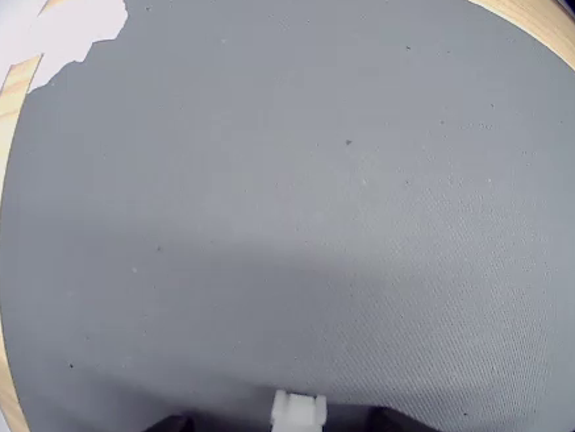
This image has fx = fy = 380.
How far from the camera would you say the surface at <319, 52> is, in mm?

84 mm

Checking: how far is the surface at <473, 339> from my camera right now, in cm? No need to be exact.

8 cm

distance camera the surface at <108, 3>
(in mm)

93 mm

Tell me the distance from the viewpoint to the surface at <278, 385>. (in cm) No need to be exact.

8 cm

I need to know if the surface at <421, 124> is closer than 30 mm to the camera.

Nope

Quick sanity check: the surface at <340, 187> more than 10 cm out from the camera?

Nope

